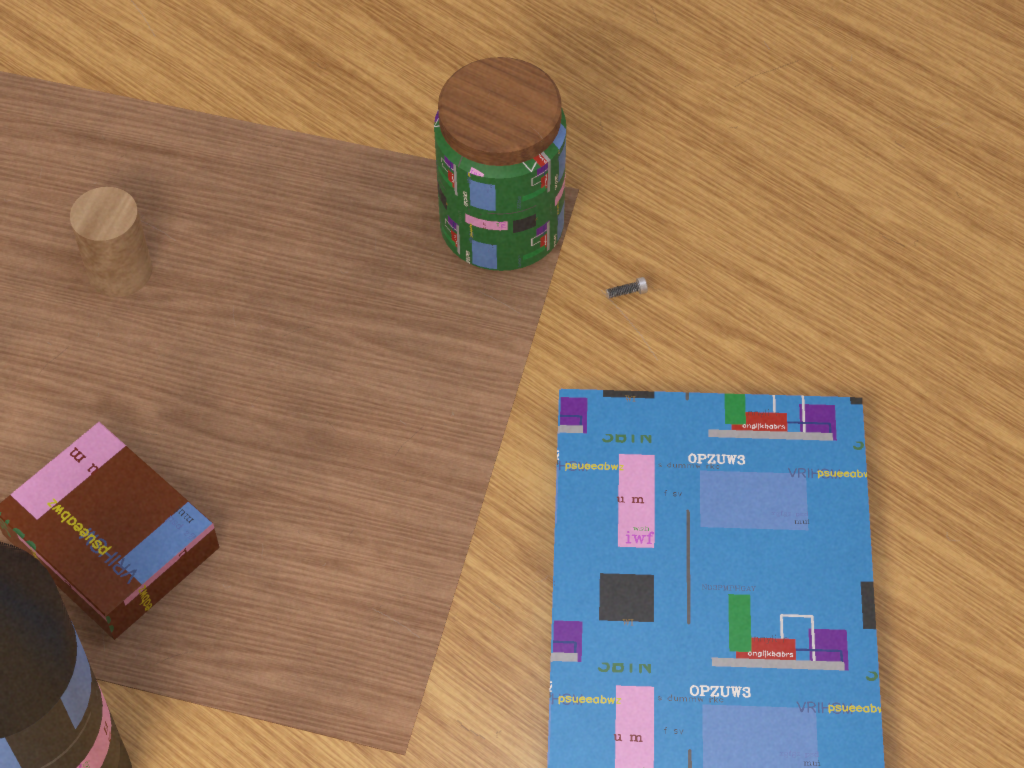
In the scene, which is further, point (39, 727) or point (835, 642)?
point (835, 642)

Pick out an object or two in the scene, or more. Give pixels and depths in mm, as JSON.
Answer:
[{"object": "box", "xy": [107, 529], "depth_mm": 1054}]

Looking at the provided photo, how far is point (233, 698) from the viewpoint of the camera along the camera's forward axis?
103.5 cm

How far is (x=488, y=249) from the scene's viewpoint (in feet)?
3.771

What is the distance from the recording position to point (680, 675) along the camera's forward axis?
1.024 meters

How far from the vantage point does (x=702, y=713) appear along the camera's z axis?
1013 mm

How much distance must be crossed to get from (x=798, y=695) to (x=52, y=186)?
20.58 inches

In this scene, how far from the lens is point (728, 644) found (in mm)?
1033

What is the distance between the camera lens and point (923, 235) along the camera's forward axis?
118.5 cm

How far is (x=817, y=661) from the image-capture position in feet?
3.372

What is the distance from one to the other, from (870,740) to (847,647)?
1.96 inches

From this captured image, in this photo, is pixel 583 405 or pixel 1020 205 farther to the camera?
pixel 1020 205

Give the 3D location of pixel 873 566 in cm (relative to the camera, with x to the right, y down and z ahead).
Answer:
(18.7, 9.4, 107.3)

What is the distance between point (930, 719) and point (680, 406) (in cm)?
20.9

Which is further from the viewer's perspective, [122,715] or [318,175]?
[318,175]

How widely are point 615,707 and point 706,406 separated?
7.10 inches

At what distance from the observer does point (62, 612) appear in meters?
0.860

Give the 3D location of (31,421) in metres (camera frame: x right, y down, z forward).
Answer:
(-0.260, 0.020, 1.122)
